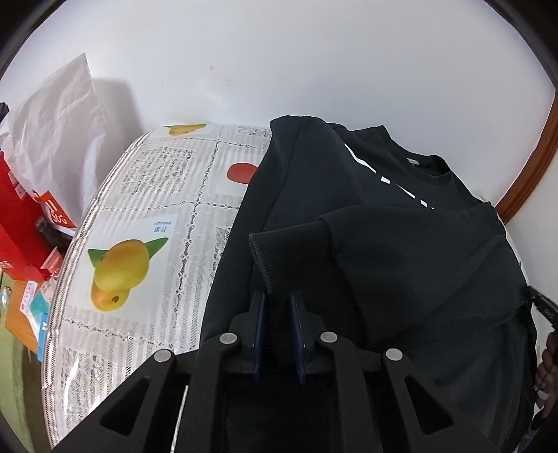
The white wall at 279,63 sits 21 cm from the camera.
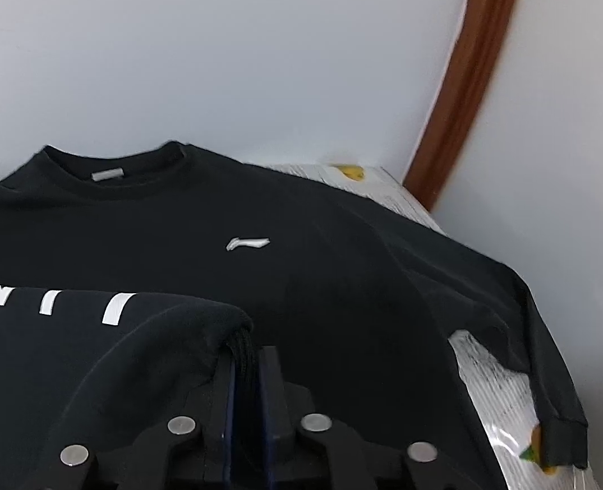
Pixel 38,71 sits 26 cm from the camera.
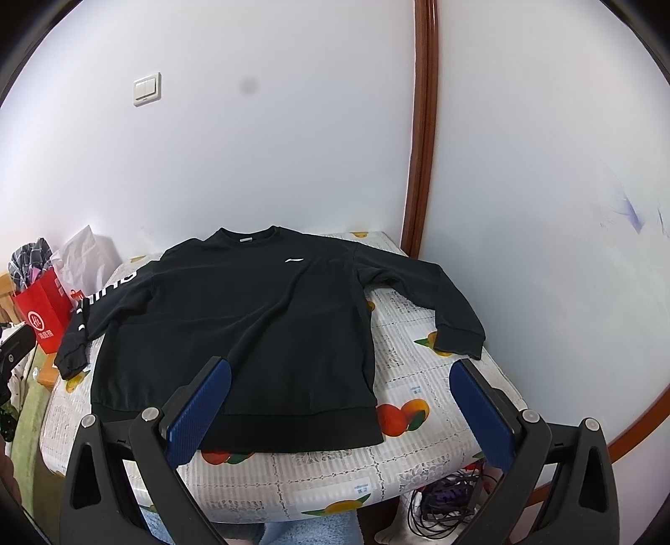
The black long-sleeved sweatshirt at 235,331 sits 43 cm from the camera.
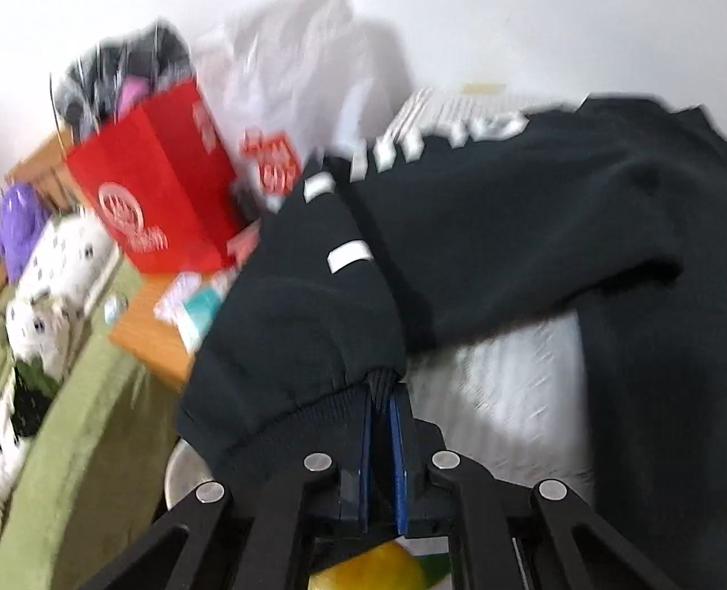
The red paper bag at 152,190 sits 37 cm from the camera.
